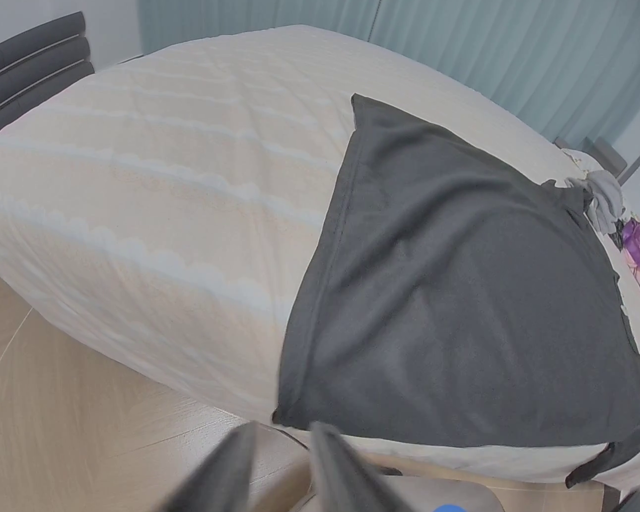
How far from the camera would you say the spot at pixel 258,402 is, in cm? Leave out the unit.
21.6
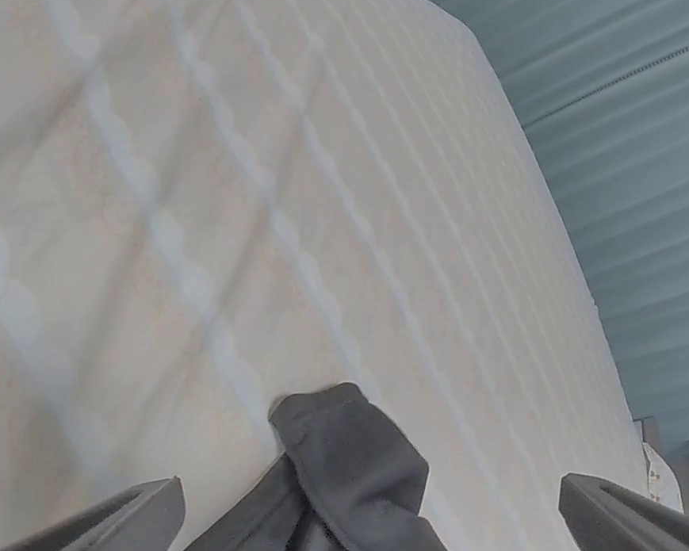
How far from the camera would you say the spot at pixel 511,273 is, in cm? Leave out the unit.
54.3
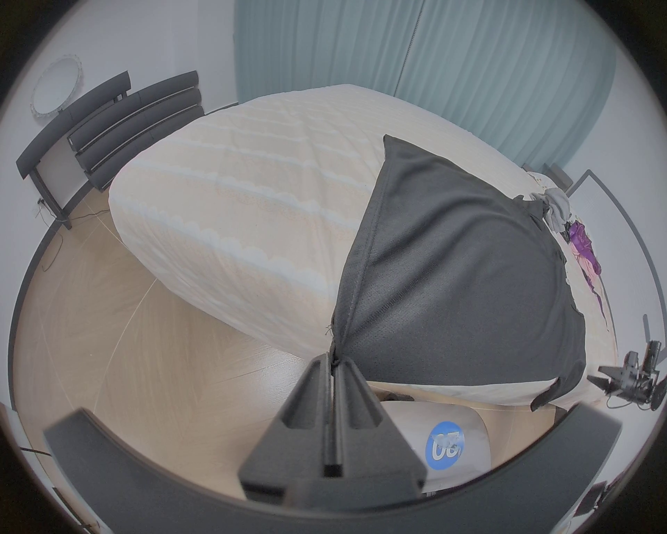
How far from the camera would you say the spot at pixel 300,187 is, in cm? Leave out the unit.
20.2
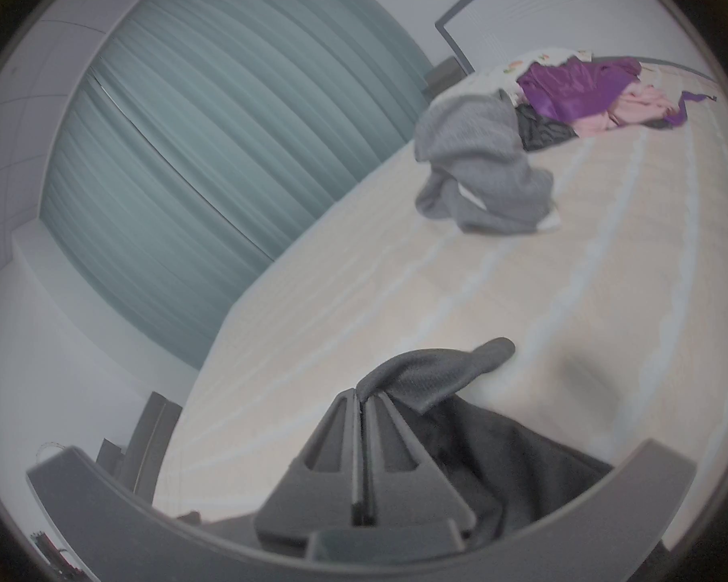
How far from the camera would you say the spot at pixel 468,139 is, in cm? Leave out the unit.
17.3
